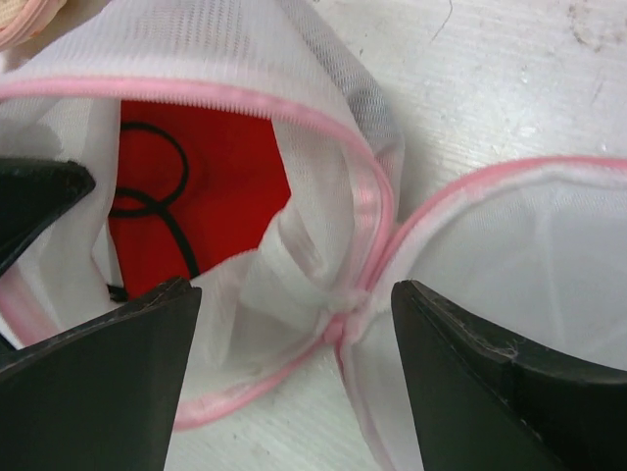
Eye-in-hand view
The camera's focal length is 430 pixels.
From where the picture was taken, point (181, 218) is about 8 in away.
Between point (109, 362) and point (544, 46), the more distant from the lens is point (544, 46).
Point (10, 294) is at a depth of 7 in.
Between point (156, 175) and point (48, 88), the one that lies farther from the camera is point (156, 175).
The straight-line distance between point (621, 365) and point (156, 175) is 8 in.
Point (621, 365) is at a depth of 6 in.
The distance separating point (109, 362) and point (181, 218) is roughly 5 in.
